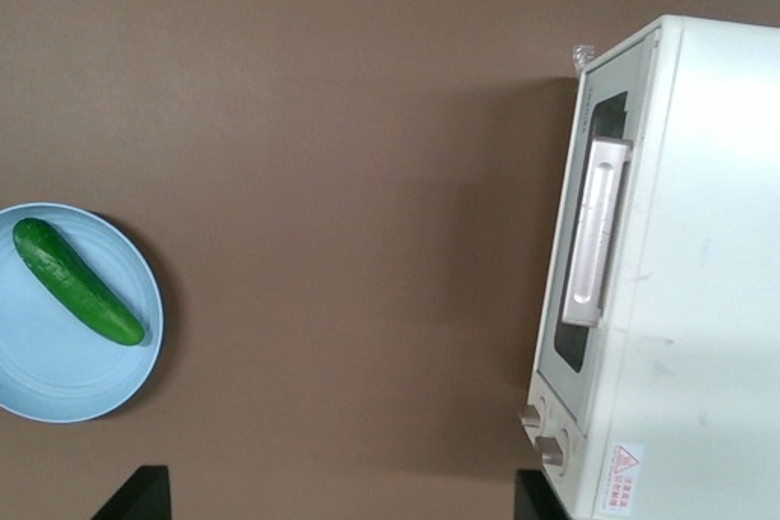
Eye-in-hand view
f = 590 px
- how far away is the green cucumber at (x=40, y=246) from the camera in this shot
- Depth: 21.6 inches.
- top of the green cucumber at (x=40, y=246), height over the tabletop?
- Its top is 1.9 inches up.
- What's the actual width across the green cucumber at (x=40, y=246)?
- Roughly 1.6 inches.
